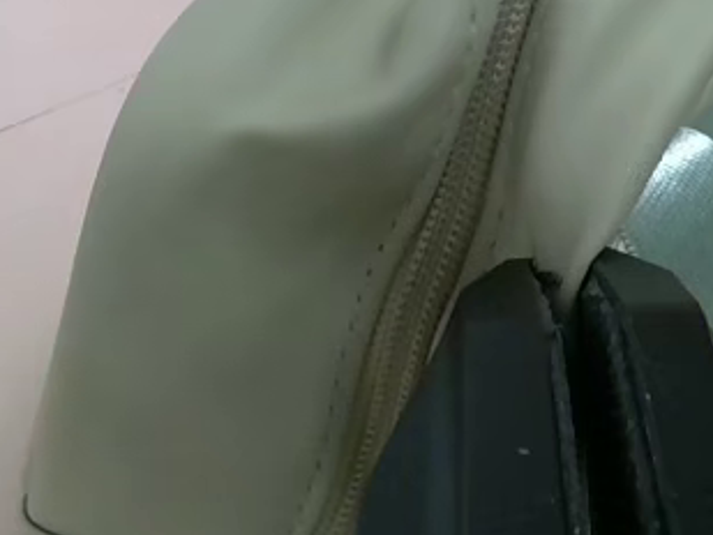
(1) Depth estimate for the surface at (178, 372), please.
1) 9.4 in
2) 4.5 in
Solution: 2)
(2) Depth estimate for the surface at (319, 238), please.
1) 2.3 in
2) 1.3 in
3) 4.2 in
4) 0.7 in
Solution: 3)
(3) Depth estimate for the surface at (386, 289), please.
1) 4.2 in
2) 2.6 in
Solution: 1)
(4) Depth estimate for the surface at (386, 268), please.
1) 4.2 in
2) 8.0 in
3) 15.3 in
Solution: 1)
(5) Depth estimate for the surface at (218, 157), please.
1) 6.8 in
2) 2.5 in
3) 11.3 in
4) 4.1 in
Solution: 4)
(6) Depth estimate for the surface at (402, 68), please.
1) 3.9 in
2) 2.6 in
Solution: 1)
